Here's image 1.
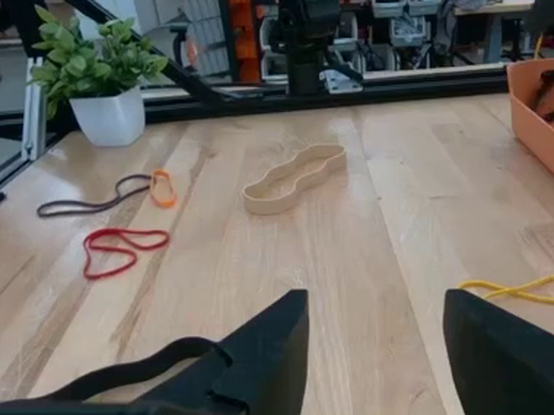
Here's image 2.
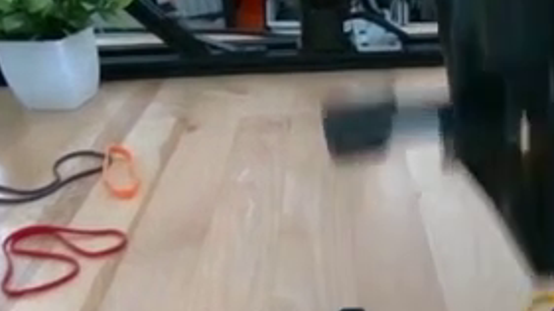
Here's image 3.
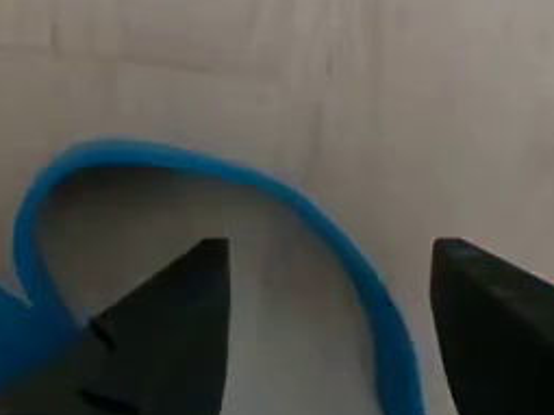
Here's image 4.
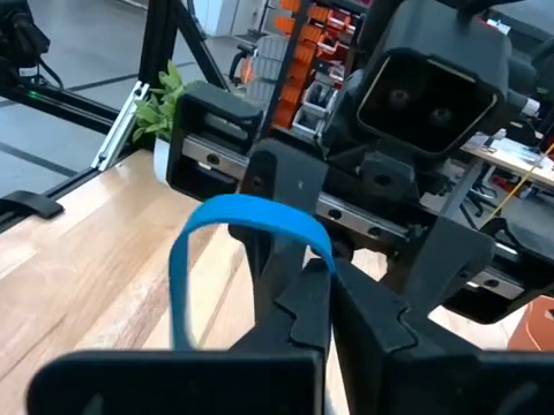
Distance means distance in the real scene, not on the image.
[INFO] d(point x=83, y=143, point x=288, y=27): 54.6 in.
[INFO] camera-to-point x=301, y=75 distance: 88.0 in.
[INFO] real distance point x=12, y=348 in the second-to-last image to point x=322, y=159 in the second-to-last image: 2.2 in.
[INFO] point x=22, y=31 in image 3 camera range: 4.0 in.
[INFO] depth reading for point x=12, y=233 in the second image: 17.4 in.
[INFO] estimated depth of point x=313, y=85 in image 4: 81.3 in.
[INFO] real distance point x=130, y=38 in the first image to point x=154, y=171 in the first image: 6.9 in.
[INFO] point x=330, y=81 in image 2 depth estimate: 26.6 in.
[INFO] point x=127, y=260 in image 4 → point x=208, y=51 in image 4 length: 12.5 in.
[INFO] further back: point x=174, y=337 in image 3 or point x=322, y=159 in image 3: Point x=322, y=159 in image 3.
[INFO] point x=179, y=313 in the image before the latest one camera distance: 3.1 in.
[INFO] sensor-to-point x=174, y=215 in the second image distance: 17.4 in.
